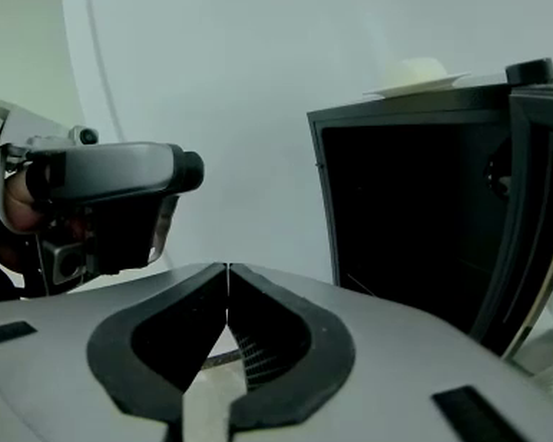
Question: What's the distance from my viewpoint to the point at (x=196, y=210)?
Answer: ~72.8 cm

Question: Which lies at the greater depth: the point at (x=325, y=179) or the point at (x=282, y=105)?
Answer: The point at (x=282, y=105)

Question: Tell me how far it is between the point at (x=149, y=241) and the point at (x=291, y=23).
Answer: ~84.8 cm

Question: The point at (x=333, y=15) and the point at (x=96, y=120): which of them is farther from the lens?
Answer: The point at (x=333, y=15)

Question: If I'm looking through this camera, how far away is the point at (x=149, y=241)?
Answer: ~13.6 cm

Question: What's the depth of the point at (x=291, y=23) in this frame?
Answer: ~57.6 cm

